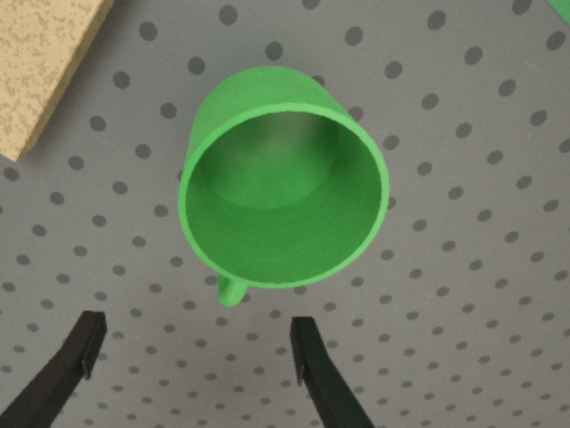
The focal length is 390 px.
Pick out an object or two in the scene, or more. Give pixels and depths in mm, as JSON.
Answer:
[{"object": "mug", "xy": [278, 183], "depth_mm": 241}]

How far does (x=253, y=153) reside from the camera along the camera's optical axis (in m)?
0.229

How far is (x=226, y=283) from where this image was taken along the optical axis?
224 millimetres

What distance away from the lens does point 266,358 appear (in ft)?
1.068

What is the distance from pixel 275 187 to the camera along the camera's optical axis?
0.242 meters

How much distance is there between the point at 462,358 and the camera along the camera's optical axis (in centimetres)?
35.3

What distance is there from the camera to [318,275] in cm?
18.9

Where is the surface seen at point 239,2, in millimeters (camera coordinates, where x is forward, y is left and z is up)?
(192, 23, 104)

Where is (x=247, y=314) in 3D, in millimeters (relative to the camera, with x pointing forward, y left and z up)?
(298, 31, -76)

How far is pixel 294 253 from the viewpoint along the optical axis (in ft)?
0.681

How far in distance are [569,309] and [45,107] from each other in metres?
0.387

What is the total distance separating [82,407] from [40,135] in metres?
0.255

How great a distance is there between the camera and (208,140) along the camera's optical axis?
148 millimetres
